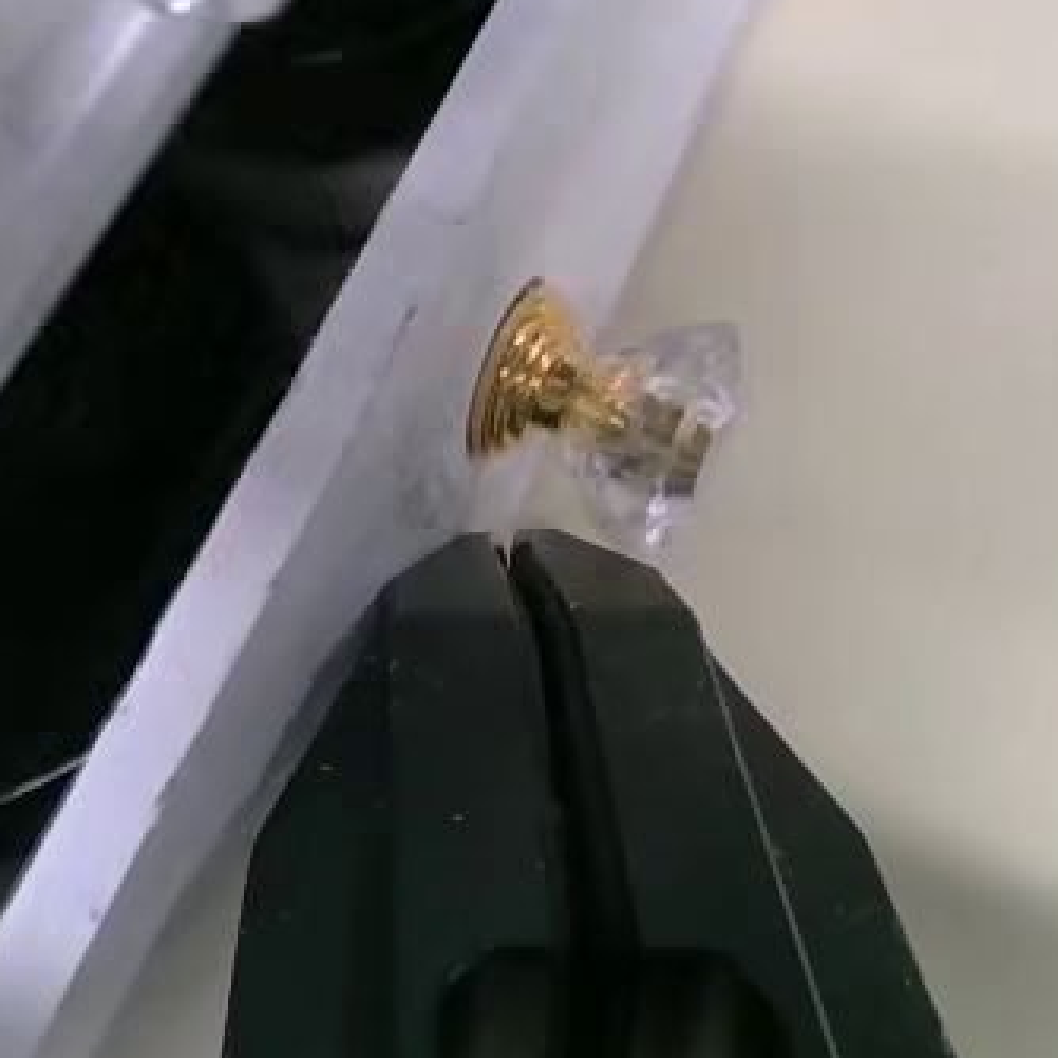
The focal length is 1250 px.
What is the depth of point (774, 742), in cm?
6.9
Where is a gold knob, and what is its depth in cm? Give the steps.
Position in the image: (641, 413)
Endpoints: (493, 345), (714, 448)
Apparent span = √((714 - 493)² + (448 - 345)²) = 244 px
True span ≈ 1.8 cm
Distance = focal length × true span / apparent span = 1250 × 1.8 / 244 = 9.2 cm
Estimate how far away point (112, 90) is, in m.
0.071
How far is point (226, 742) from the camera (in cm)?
7.1
